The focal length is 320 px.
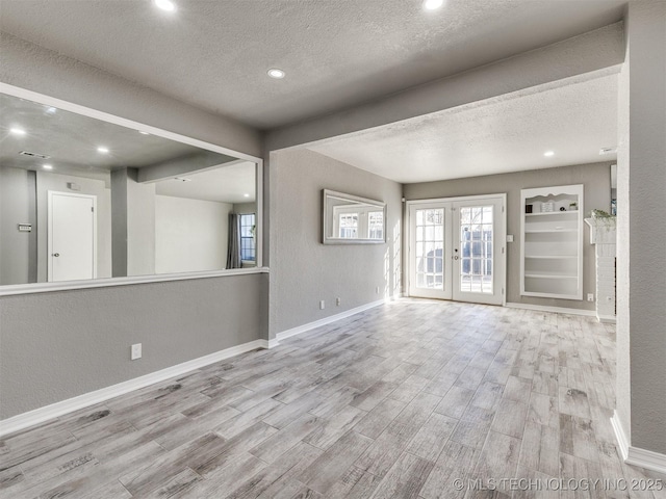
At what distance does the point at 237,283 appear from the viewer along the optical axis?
358cm

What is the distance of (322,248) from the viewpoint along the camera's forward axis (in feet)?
15.7

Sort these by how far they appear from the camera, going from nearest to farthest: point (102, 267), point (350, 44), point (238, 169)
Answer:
point (350, 44)
point (102, 267)
point (238, 169)

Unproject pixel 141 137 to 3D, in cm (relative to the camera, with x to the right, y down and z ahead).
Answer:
(-165, -96, 274)

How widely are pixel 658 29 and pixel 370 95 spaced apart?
5.96 ft

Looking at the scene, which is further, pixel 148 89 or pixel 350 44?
pixel 148 89

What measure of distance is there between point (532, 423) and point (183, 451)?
2.28 metres

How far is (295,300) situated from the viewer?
170 inches

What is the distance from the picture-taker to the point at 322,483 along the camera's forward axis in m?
1.64

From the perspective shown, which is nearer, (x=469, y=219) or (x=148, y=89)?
(x=148, y=89)

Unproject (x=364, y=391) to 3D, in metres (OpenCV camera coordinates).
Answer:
(0.27, 1.19, 2.67)

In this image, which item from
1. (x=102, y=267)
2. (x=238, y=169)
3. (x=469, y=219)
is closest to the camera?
(x=102, y=267)

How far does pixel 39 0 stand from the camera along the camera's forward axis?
1.75m

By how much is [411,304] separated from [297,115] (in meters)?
4.37

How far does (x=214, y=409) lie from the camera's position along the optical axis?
2.38 m

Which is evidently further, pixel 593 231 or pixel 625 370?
pixel 593 231

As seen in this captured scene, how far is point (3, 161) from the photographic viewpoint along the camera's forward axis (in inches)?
82.0

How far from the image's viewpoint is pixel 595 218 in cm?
493

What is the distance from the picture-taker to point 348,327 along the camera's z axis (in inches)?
182

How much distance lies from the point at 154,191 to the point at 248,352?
6.40ft

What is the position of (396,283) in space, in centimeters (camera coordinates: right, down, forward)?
(142, 75, 707)

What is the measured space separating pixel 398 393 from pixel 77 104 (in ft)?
10.9

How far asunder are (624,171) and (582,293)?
4571mm
